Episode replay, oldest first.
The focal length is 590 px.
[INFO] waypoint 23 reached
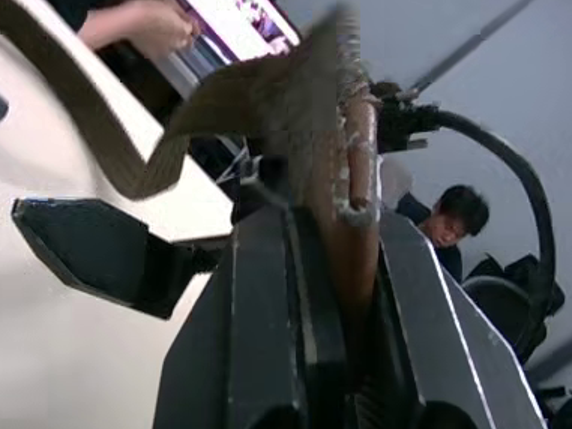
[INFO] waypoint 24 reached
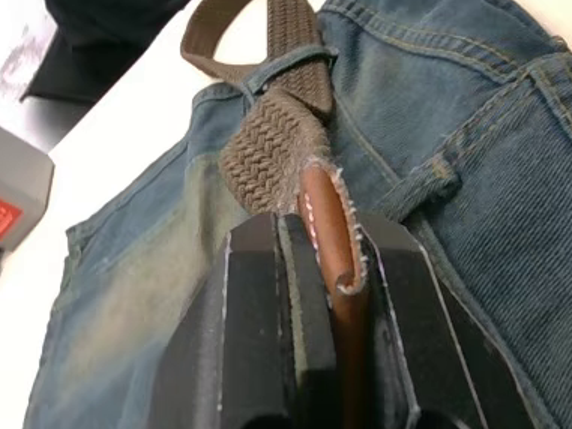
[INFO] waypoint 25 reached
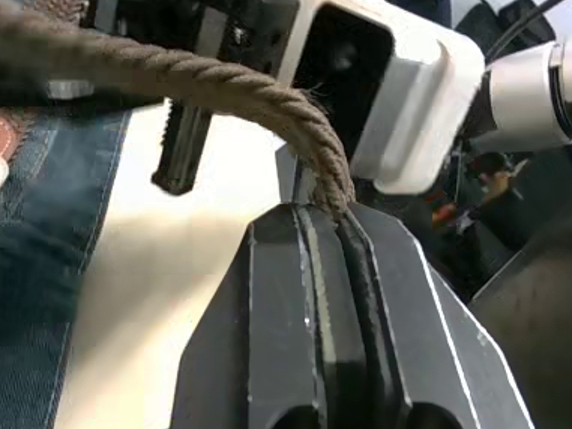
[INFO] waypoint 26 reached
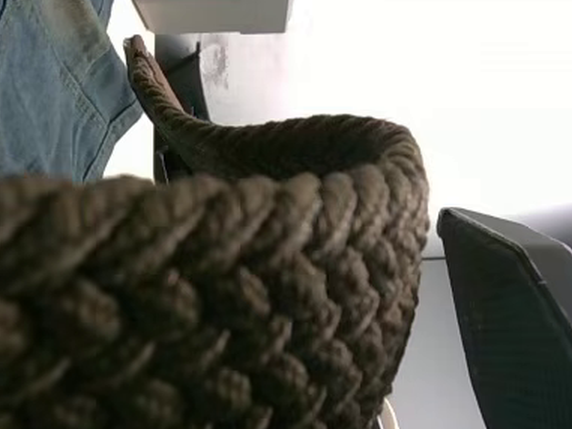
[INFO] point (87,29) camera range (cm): 37.5
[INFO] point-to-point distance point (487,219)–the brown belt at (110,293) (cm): 6.0
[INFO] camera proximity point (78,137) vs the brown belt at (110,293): brown belt at (110,293)
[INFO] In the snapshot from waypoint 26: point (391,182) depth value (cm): 6.3
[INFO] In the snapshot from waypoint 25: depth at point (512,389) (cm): 6.1
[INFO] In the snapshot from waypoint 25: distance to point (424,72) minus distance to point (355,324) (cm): 6.9
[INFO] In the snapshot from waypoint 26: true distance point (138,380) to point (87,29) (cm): 37.4
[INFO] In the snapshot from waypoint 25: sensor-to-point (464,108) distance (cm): 14.6
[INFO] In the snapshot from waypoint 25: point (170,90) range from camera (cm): 8.5
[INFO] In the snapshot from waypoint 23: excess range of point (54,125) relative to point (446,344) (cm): 30.4
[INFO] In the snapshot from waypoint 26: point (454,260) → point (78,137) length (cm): 34.4
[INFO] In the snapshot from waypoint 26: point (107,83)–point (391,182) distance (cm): 39.0
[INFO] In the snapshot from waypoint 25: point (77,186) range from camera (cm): 26.1
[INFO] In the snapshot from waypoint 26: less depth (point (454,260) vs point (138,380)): point (138,380)
